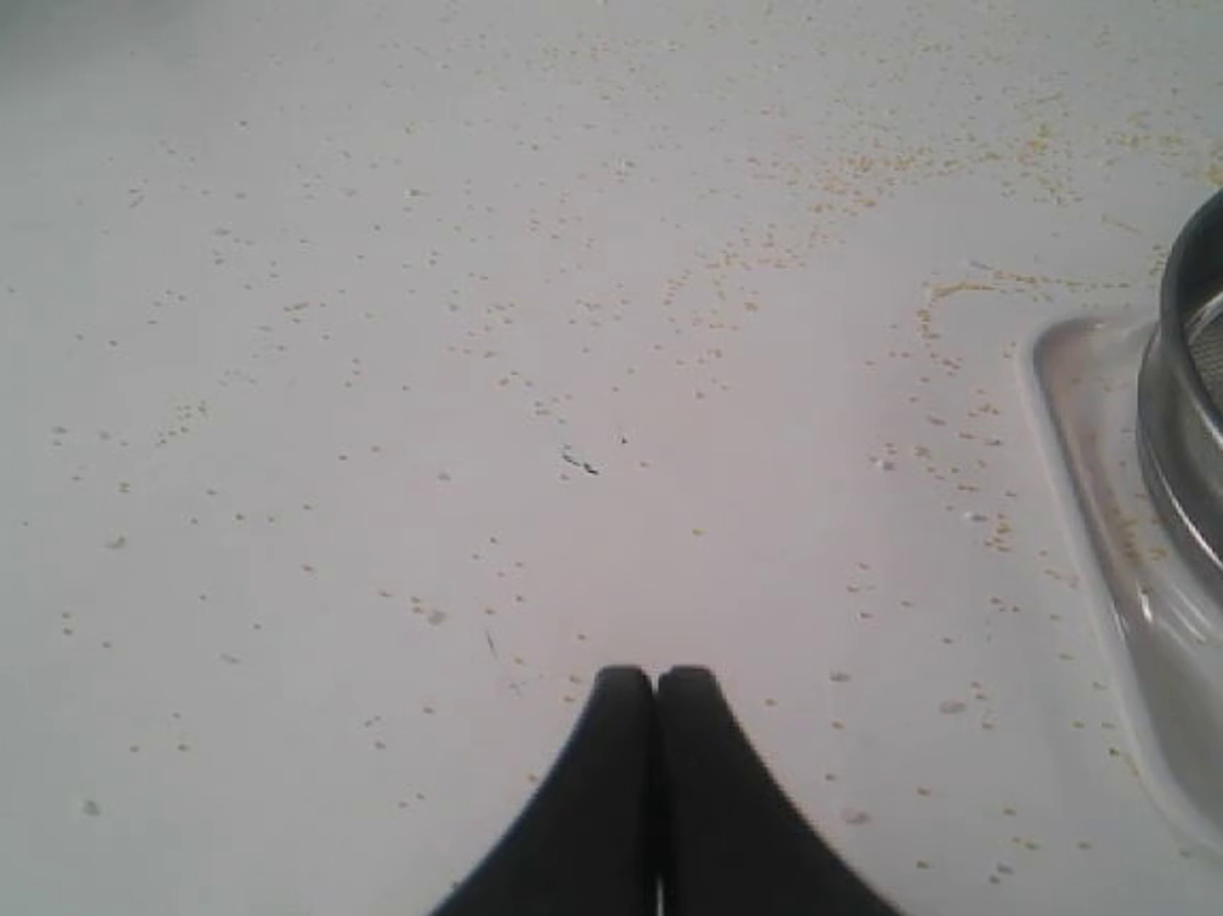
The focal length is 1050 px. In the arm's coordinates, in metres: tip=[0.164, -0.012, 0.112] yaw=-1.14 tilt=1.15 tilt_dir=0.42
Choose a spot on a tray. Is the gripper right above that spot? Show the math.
Tray: pixel (1111, 514)
Where the gripper would land: below the picture
Error right in the picture ≈ 0.133 m
Error up in the picture ≈ 0.138 m
Picture right, in the arm's axes = (cos(yaw), sin(yaw)) = (cos(-1.14), sin(-1.14)) = (0.418, -0.909)
Picture up, in the arm's axes = (-sin(yaw), cos(yaw)) = (0.909, 0.418)
Move = error right × picture right + error up × picture up = 0.133 × (0.418, -0.909) + 0.138 × (0.909, 0.418) = (0.181, -0.063) m
New position = tip + move = (0.164, -0.012) + (0.181, -0.063) = (0.345, -0.075) m
Length of the move = √(0.181² + (-0.063)²) = 0.192 m
Lined up (within 0.02 m)? 0.192 ≥ 0.02, so no
